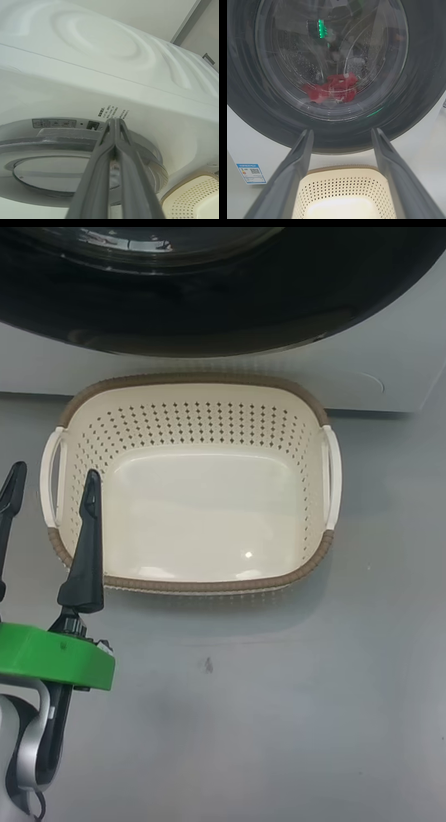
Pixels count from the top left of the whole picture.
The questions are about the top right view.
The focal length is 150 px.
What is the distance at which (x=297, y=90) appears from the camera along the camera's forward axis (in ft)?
1.127

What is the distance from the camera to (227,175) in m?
0.462

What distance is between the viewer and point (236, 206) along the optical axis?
0.400 meters

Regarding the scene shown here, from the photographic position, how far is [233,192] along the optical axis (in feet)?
1.404
